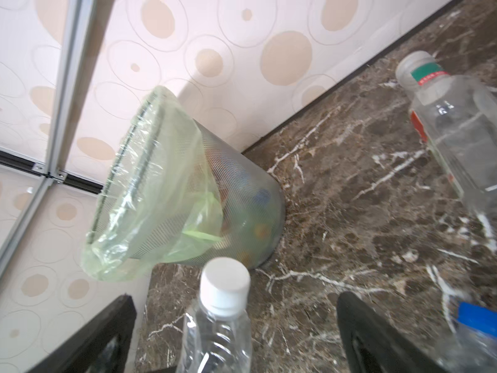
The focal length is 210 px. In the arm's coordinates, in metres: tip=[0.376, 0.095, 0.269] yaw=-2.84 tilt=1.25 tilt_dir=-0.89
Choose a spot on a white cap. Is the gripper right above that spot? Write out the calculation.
White cap: pixel (225, 275)
Going straight down, the gripper lands at: (404, 324)
Error right in the image ≈ -0.029 m
Error up in the image ≈ 0.019 m
Image right, in the arm's axes = (cos(yaw), sin(yaw)) = (cos(-2.84), sin(-2.84)) = (-0.955, -0.297)
Image up, in the arm's axes = (-sin(yaw), cos(yaw)) = (0.297, -0.955)
Move = error right × image right + error up × image up = -0.029 × (-0.955, -0.297) + 0.019 × (0.297, -0.955) = (0.033, -0.010) m
New position = tip + move = (0.376, 0.095) + (0.033, -0.010) = (0.409, 0.085) m
Distance to move = √(0.033² + (-0.010)²) = 0.034 m
Lined up (within 0.02 m)? 0.034 ≥ 0.02, so no
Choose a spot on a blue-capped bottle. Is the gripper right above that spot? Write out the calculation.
Blue-capped bottle: pixel (475, 351)
Going straight down, the gripper lands at: (404, 324)
Error right in the image ≈ 0.049 m
Error up in the image ≈ -0.021 m
Image right, in the arm's axes = (cos(yaw), sin(yaw)) = (cos(-2.84), sin(-2.84)) = (-0.955, -0.297)
Image up, in the arm's axes = (-sin(yaw), cos(yaw)) = (0.297, -0.955)
Move = error right × image right + error up × image up = 0.049 × (-0.955, -0.297) + (-0.021) × (0.297, -0.955) = (-0.053, 0.006) m
New position = tip + move = (0.376, 0.095) + (-0.053, 0.006) = (0.323, 0.101) m
Distance to move = √((-0.053)² + 0.006²) = 0.053 m
Lined up (within 0.02 m)? 0.053 ≥ 0.02, so no
